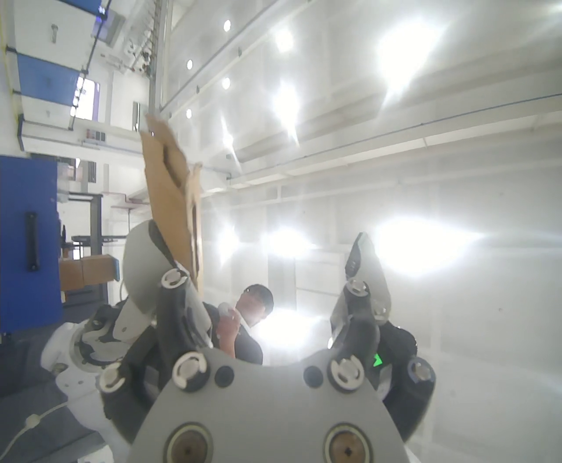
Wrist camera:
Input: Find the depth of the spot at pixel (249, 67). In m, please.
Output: 4.71 metres
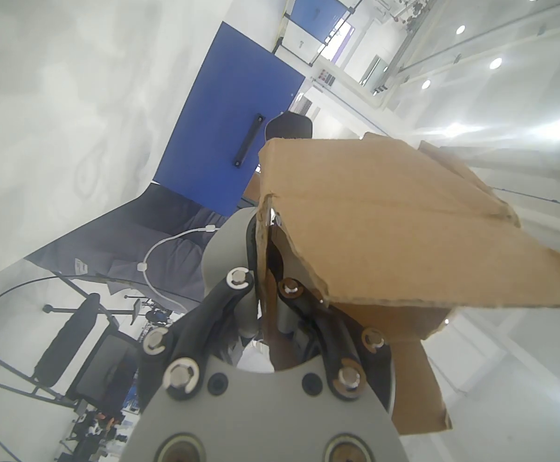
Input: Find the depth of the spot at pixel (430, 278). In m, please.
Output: 0.07 metres
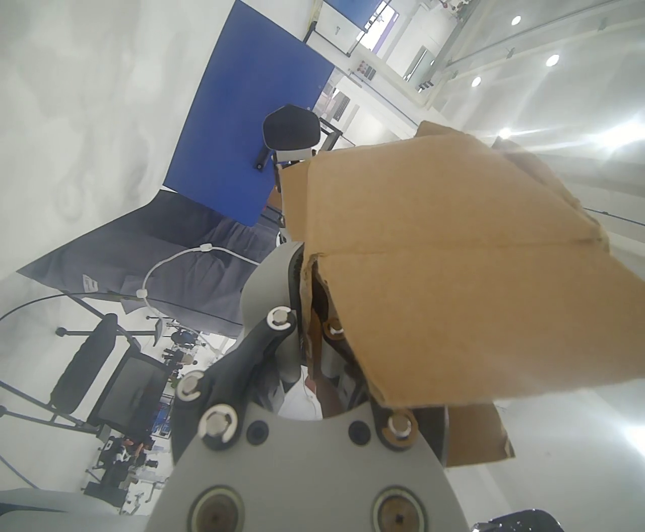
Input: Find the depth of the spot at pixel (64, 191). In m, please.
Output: 0.22 metres
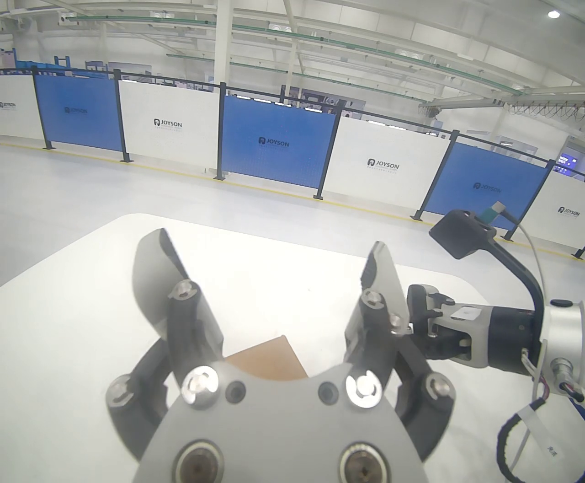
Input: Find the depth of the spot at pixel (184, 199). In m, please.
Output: 2.44 metres
